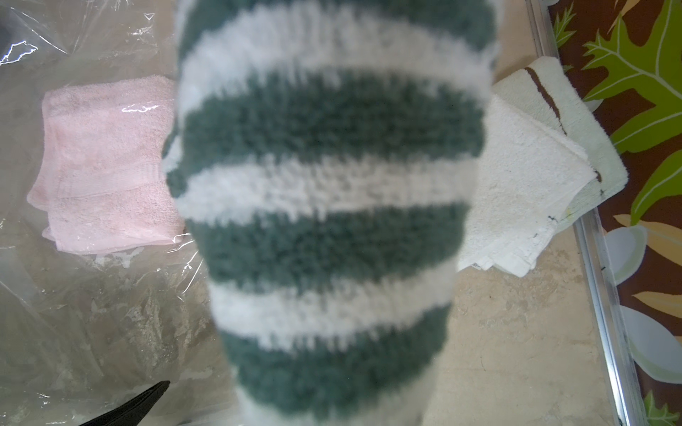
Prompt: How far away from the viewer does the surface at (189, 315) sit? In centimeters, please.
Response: Roughly 28.0 centimeters from the viewpoint.

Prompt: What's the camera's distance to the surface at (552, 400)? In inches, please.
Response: Approximately 10.1 inches.

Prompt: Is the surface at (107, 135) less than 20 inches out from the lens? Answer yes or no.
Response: Yes.

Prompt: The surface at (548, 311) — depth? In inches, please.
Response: Depth: 10.7 inches.

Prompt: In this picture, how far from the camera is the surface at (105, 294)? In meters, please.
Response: 0.287 meters from the camera.

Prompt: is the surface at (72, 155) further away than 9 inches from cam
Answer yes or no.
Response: Yes.

